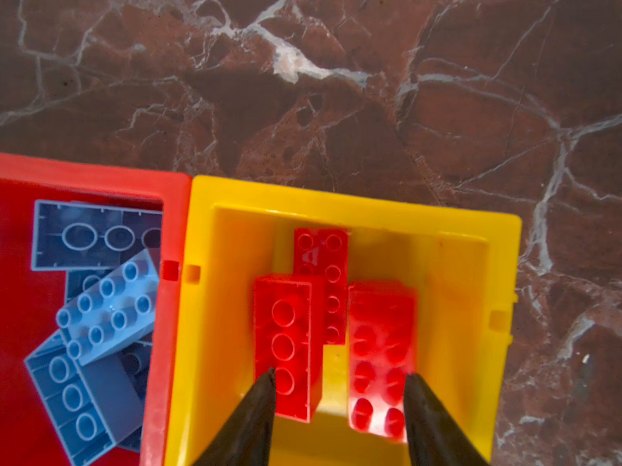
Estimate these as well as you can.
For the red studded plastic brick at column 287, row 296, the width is 3 centimeters.
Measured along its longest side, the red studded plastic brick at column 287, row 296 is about 7 centimeters.
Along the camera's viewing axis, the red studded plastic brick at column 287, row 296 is 13 centimeters out.
